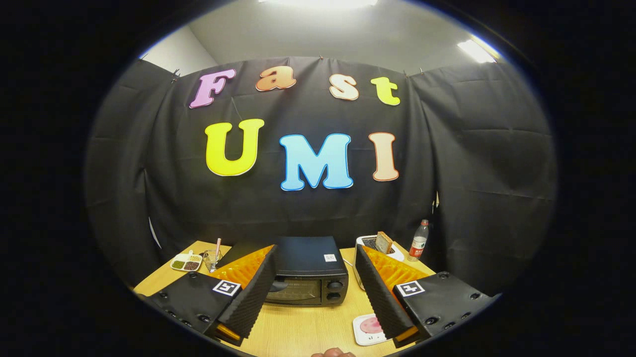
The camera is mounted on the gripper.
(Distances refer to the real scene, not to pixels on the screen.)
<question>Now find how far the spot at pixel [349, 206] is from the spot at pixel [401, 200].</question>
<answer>They're about 33.9 cm apart.</answer>
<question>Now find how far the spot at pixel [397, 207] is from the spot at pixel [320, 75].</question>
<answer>They're about 104.8 cm apart.</answer>
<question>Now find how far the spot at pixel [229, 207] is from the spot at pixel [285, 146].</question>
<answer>They're about 44.0 cm apart.</answer>
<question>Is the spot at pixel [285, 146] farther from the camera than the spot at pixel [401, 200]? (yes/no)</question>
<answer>no</answer>
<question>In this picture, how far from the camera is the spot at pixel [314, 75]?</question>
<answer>78.0 cm, roughly.</answer>
